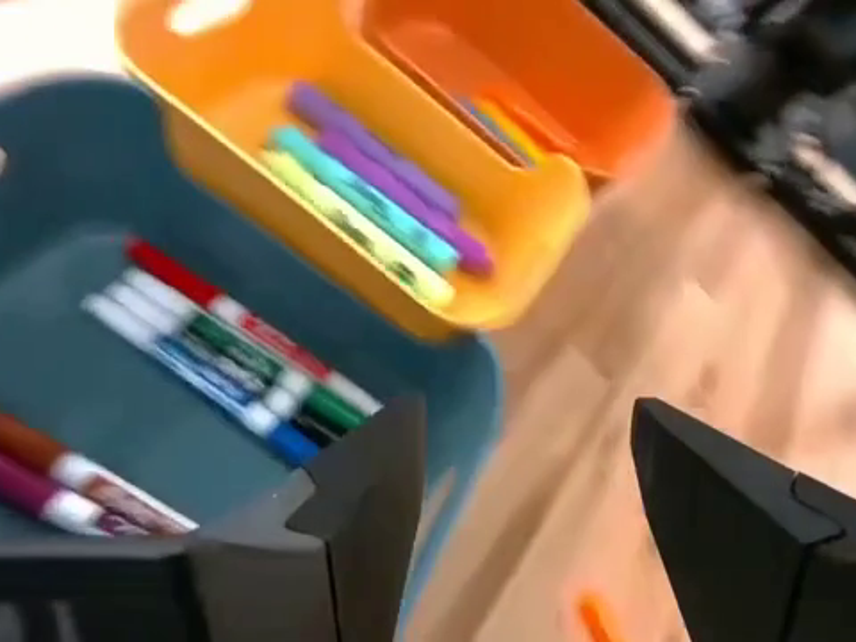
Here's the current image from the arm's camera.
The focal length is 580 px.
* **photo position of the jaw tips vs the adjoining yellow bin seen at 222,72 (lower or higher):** lower
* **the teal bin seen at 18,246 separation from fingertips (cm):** 25.7
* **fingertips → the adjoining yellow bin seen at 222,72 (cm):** 29.7
